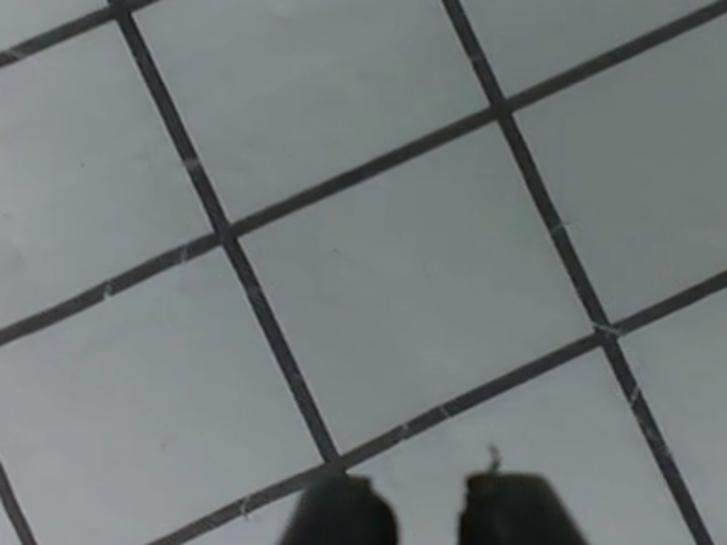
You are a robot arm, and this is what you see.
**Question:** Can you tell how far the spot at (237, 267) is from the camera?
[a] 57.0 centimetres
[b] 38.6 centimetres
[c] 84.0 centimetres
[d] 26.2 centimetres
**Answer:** d

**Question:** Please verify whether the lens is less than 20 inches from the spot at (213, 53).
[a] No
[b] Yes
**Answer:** b

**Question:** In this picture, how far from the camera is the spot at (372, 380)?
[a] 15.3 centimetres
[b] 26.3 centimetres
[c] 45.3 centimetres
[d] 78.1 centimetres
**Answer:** b

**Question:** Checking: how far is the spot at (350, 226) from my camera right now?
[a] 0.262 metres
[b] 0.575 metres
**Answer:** a

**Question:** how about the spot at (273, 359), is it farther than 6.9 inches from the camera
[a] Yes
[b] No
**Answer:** a

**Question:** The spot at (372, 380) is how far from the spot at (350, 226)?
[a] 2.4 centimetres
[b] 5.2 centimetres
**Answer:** a

